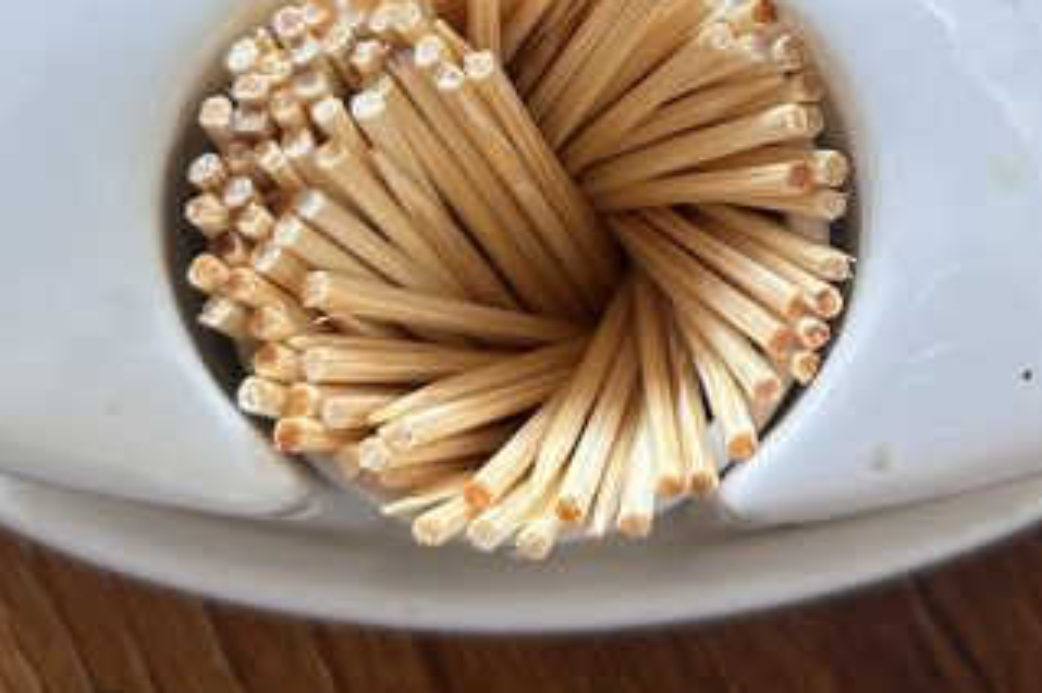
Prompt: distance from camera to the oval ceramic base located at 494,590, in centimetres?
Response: Roughly 34 cm.

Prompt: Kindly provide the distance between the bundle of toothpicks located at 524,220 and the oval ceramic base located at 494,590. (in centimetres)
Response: It comes to 3 cm.

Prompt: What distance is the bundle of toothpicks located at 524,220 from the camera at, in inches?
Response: 13 in, roughly.

